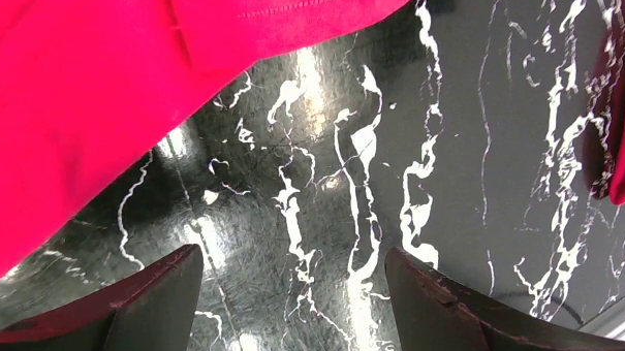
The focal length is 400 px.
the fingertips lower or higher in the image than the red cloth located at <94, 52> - Lower.
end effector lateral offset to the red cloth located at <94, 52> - 63 millimetres left.
